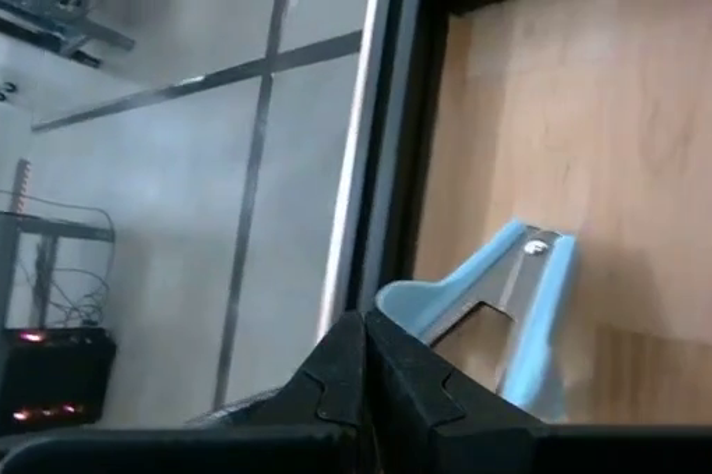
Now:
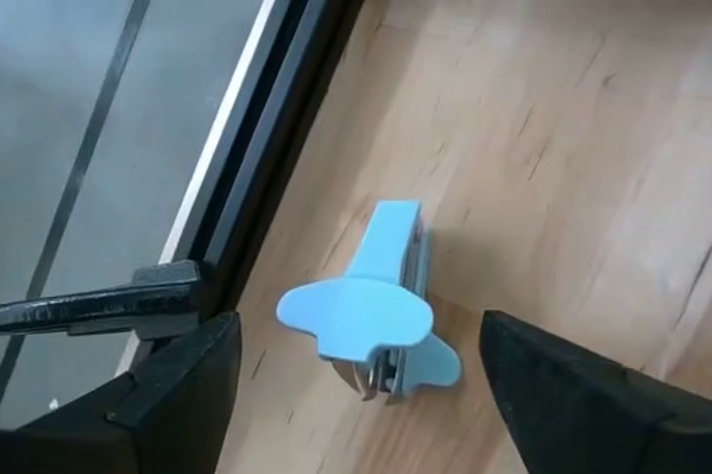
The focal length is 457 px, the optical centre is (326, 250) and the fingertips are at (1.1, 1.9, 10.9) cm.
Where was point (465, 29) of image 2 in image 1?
[552, 55]
